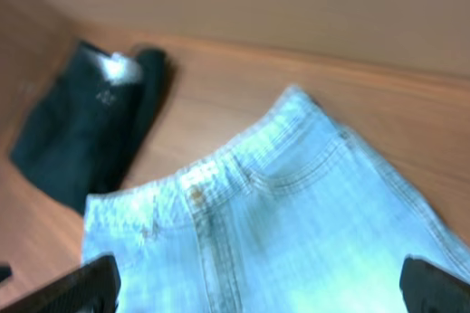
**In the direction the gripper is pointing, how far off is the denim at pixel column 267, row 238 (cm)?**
approximately 17.8 centimetres

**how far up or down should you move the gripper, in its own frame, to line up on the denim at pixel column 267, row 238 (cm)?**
down: 13.2 centimetres

